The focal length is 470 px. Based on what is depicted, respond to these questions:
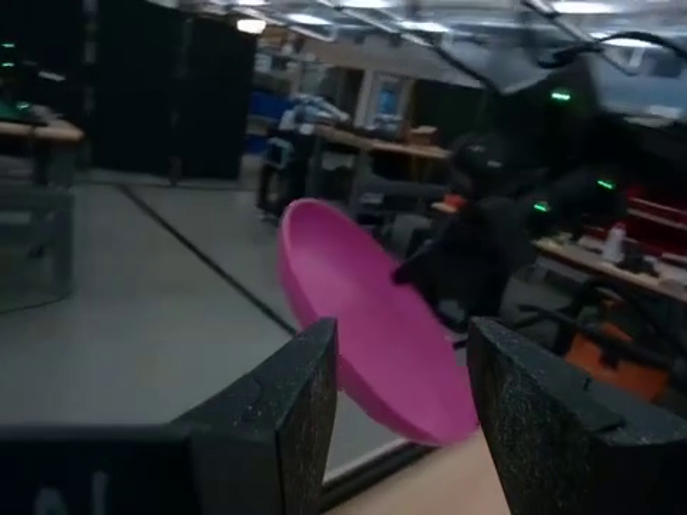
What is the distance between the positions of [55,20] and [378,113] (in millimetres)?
2842

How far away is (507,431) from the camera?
0.083 m

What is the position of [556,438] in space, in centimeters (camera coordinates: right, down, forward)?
(3.2, 2.7, 6.6)

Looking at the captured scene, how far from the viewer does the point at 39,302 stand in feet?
7.659

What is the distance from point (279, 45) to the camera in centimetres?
517.3

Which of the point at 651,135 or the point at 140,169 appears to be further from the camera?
the point at 140,169

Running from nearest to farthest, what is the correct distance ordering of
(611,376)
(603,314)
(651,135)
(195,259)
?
(651,135)
(611,376)
(603,314)
(195,259)

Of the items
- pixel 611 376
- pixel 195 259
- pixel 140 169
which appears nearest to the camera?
pixel 611 376

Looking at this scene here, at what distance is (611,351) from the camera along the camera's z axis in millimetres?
2126

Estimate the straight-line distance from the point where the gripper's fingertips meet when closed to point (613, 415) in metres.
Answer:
0.052

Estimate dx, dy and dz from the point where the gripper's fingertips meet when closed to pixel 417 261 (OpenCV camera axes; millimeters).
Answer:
(49, -17, 293)

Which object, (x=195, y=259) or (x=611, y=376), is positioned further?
(x=195, y=259)

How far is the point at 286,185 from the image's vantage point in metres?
4.465

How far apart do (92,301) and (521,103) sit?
258.2 centimetres

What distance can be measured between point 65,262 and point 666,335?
304.8cm

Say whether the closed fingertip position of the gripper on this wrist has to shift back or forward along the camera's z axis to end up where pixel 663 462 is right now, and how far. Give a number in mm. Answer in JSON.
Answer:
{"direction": "back", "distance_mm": 63}

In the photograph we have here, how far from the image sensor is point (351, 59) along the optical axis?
4945 mm

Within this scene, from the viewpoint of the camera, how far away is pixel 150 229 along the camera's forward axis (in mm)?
3697

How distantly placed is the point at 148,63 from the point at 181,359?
141.10 inches

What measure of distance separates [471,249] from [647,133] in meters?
0.166

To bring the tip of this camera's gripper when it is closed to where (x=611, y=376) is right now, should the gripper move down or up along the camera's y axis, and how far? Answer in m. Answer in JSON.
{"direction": "down", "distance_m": 0.552}

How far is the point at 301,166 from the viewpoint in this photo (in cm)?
438.3

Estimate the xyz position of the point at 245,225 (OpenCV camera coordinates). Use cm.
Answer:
(-91.0, -30.0, 439.6)

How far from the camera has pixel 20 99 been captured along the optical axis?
231.9 cm

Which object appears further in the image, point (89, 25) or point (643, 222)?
point (89, 25)

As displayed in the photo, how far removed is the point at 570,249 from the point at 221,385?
7.048ft

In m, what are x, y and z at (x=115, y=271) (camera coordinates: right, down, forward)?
(-1.378, 0.083, 2.871)
